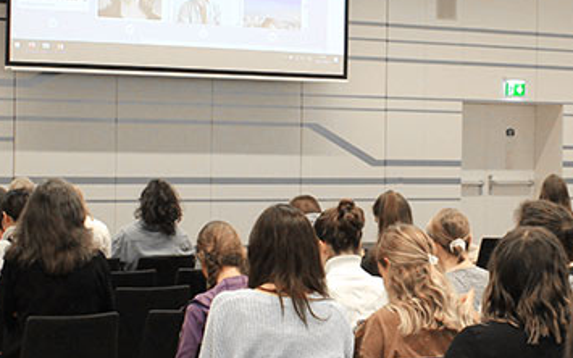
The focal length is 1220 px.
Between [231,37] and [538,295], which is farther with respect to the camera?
[231,37]

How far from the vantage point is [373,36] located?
536 inches

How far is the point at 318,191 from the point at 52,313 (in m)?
7.93

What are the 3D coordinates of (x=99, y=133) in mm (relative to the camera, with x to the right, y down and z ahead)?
(-1863, -461, 12273)

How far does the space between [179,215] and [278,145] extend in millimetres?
5447

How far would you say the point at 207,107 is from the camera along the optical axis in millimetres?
12812

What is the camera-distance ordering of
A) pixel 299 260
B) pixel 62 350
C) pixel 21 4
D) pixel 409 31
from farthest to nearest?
pixel 409 31
pixel 21 4
pixel 62 350
pixel 299 260

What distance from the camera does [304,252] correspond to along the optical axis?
382 centimetres

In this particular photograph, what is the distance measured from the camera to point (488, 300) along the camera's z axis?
3.31 meters

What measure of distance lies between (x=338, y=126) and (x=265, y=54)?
145cm

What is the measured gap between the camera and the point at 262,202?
13.2 meters

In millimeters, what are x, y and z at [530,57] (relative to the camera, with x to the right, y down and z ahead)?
(2941, -1472, 14506)

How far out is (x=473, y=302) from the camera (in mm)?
5206

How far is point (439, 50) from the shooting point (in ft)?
45.9

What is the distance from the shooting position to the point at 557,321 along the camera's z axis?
10.6ft

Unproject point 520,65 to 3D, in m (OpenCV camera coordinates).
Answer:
(2.81, -1.37, 14.45)

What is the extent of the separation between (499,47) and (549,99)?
0.97 m

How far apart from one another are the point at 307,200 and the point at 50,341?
2804 millimetres

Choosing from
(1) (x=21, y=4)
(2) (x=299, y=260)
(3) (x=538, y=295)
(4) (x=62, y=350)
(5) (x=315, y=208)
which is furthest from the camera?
(1) (x=21, y=4)

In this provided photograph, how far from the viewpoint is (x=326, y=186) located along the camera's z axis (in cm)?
1346

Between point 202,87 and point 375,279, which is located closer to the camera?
point 375,279

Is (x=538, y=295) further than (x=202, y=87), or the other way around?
(x=202, y=87)

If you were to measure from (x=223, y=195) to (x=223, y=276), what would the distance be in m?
7.98
